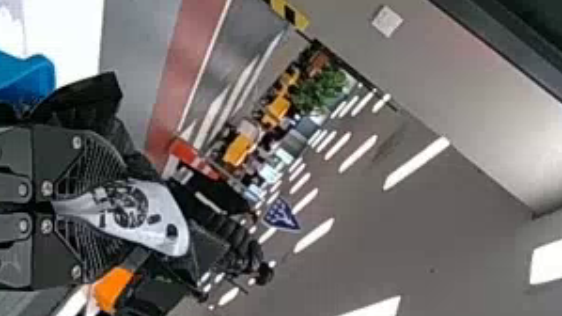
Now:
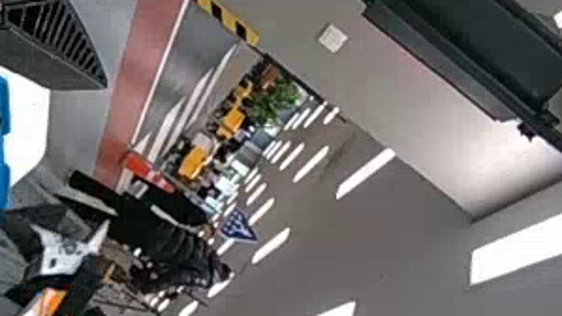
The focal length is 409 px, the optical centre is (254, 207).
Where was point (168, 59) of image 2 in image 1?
[214, 47]
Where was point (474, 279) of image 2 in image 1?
[535, 279]
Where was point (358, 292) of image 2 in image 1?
[403, 285]
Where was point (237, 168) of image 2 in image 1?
[282, 156]
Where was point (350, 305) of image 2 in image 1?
[395, 300]
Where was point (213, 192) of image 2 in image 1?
[256, 180]
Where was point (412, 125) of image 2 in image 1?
[470, 113]
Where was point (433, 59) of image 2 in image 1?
[499, 40]
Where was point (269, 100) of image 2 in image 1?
[316, 88]
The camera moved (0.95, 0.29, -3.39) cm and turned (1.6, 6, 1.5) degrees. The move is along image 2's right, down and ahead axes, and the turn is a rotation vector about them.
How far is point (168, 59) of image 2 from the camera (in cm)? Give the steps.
In image 1: (214, 47)
Lens distortion: small
Corrected for the turn = (214, 47) rotated by (-1.6, -6, -1.5) degrees = (167, 59)
Shift in x = 167 − 168 = -1 px, too small to triangulate
Depth ≈ 398.1 cm
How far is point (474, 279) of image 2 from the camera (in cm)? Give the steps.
In image 1: (535, 279)
Lens distortion: small
Corrected for the turn = (535, 279) rotated by (-1.6, -6, -1.5) degrees = (479, 280)
Shift in x = 479 − 474 = 5 px, too small to triangulate
Depth ≈ 236.9 cm
